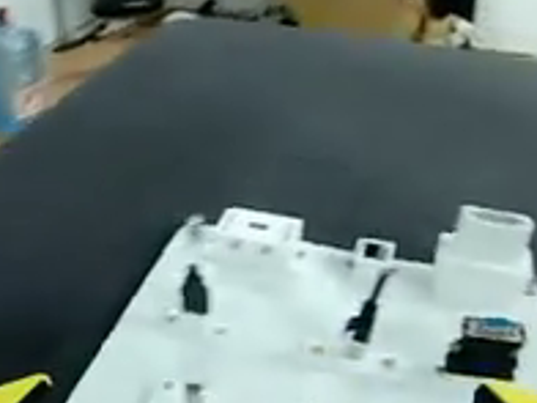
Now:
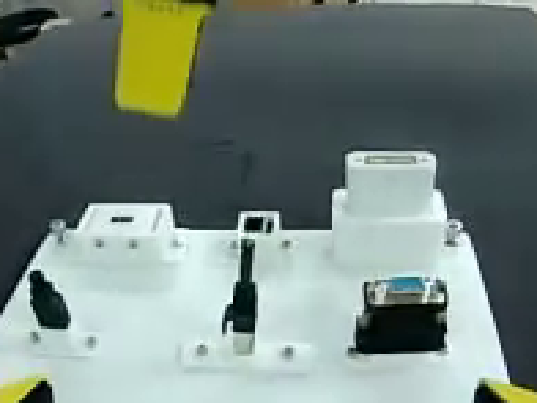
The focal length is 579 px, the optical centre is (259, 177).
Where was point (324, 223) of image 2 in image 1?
[428, 258]
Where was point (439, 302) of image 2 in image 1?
[517, 342]
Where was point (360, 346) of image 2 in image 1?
[447, 366]
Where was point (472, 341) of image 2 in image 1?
[534, 375]
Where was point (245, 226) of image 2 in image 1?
[364, 250]
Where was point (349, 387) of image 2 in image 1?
[434, 398]
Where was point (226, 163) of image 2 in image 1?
[342, 186]
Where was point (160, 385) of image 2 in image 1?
[280, 373]
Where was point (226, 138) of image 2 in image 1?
[343, 164]
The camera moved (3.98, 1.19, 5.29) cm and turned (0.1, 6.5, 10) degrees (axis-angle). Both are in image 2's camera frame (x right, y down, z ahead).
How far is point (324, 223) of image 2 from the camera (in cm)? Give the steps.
In image 1: (428, 258)
Lens distortion: too large to triangulate
Depth ≈ 34.9 cm
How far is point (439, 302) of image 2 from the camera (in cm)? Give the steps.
In image 1: (517, 342)
Lens distortion: too large to triangulate
Depth ≈ 22.2 cm
